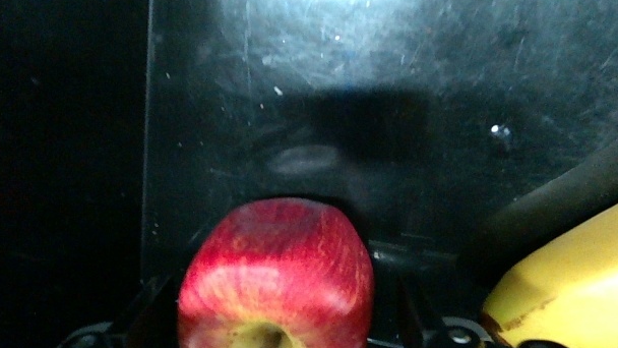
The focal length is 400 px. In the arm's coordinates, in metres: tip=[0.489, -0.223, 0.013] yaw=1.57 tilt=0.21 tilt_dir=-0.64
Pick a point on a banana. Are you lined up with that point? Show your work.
Banana: pixel (573, 285)
Spot straight below the gripper: (287, 284)
Error right in the image ≈ 0.107 m
Error up in the image ≈ 0.013 m
Image right, in the arm's axes = (cos(yaw), sin(yaw)) = (cos(1.57), sin(1.57)) = (0.001, 1.000)
Image up, in the arm's axes = (-sin(yaw), cos(yaw)) = (-1.000, 0.001)
Move = error right × image right + error up × image up = 0.107 × (0.001, 1.000) + 0.013 × (-1.000, 0.001) = (-0.013, 0.107) m
Goal = tip + move = (0.489, -0.223) + (-0.013, 0.107) = (0.476, -0.116) m
Distance to move = √((-0.013)² + 0.107²) = 0.108 m
Lined up (within 0.02 m)? 0.108 ≥ 0.02, so no
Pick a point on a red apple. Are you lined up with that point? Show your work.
Red apple: pixel (276, 289)
Spot straight below the gripper: (287, 284)
Error right in the image ≈ 0.006 m (measured in the arm's xy plane; from this camera angle, the point appears left of the landing spot)
Error up in the image ≈ 0.028 m
Image right, in the arm's axes = (cos(yaw), sin(yaw)) = (cos(1.57), sin(1.57)) = (0.001, 1.000)
Image up, in the arm's axes = (-sin(yaw), cos(yaw)) = (-1.000, 0.001)
Move = error right × image right + error up × image up = 0.006 × (0.001, 1.000) + 0.028 × (-1.000, 0.001) = (-0.028, 0.006) m
Goal = tip + move = (0.489, -0.223) + (-0.028, 0.006) = (0.461, -0.217) m
Distance to move = √((-0.028)² + 0.006²) = 0.029 m
Lined up (within 0.02 m)? 0.029 ≥ 0.02, so no
